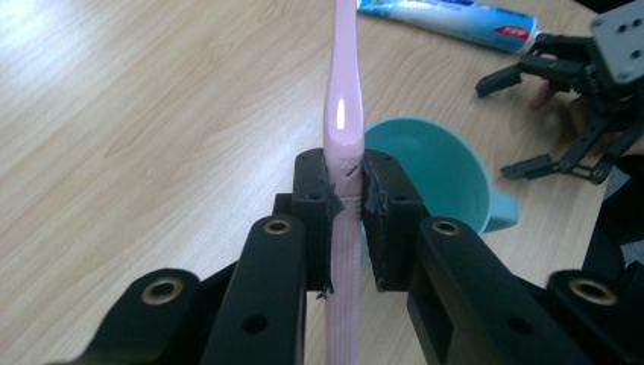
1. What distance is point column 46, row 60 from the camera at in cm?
28.7 centimeters
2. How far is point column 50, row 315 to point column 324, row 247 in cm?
24.4 centimeters
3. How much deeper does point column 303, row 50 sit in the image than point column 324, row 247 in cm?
24.8 centimeters
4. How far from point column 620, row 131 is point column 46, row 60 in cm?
48.9 centimeters
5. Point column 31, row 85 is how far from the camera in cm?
27.7 centimeters
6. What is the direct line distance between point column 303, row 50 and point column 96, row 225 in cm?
23.8 centimeters
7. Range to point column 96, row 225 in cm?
24.6 centimeters
